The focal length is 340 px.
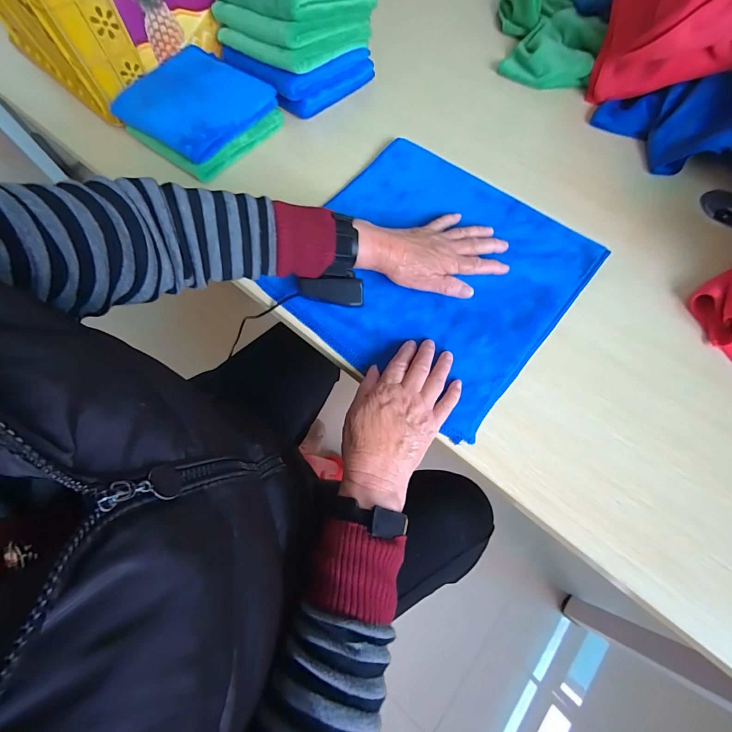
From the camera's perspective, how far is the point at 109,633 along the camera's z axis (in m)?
0.113

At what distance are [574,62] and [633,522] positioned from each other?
2.299ft

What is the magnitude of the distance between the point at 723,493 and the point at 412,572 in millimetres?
329

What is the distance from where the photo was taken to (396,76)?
1.978 ft

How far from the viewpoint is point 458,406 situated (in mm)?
345

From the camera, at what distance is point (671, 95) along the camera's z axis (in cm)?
50.2

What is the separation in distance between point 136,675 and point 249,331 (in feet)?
1.667

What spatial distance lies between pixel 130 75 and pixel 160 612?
0.699m

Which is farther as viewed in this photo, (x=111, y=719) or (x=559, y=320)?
(x=559, y=320)

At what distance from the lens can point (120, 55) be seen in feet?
1.576

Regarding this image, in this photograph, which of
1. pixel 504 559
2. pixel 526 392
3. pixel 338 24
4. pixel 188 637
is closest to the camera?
pixel 188 637

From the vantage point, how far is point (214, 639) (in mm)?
135

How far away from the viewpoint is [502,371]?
1.185ft

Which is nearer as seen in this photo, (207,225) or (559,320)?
(207,225)

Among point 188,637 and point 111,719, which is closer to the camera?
point 111,719

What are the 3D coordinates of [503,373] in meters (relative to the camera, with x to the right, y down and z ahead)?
(0.148, 0.008, 0.361)

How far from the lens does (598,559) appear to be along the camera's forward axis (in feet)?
0.987

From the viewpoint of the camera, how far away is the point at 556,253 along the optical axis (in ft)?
1.389

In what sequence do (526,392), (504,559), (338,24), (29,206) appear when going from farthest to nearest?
(504,559) → (338,24) → (526,392) → (29,206)

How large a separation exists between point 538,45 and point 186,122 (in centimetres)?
60.0

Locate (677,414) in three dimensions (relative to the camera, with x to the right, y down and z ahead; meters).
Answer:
(0.329, 0.051, 0.356)

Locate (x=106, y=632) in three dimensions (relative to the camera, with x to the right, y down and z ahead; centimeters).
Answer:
(-8.7, 9.0, 11.3)

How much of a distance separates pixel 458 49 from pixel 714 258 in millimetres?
586
